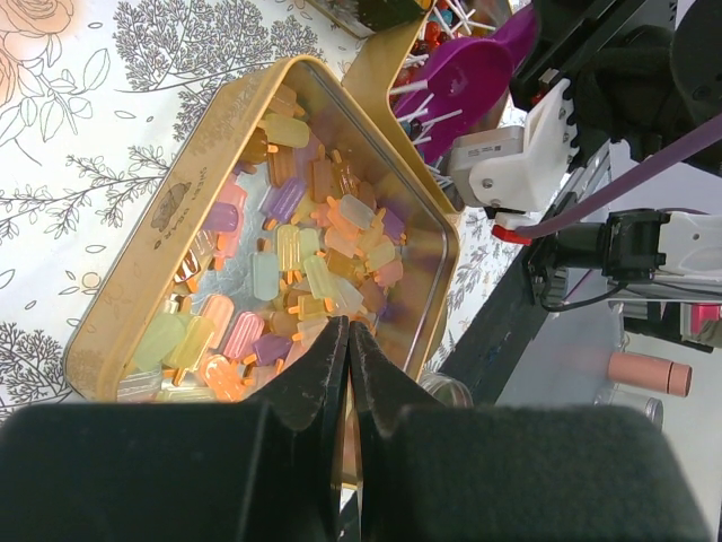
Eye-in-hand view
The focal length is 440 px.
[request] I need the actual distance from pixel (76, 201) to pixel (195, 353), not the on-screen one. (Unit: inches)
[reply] Pixel (76, 201) and pixel (195, 353) are 3.5 inches apart.
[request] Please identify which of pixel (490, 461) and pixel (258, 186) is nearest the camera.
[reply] Checking pixel (490, 461) against pixel (258, 186), the one with less depth is pixel (490, 461).
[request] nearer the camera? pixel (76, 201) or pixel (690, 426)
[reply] Between pixel (76, 201) and pixel (690, 426), the one that comes first in depth is pixel (76, 201).
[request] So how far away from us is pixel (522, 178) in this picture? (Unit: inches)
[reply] In this image, the depth of pixel (522, 178) is roughly 9.2 inches.
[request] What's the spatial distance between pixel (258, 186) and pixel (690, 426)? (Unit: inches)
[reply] The estimated distance from pixel (690, 426) to pixel (258, 186) is 86.9 inches.
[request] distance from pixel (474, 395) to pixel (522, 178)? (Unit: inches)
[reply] distance from pixel (474, 395) to pixel (522, 178) is roughly 12.0 inches
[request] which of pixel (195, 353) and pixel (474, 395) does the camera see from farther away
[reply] For pixel (195, 353) versus pixel (474, 395), the deeper object is pixel (474, 395).
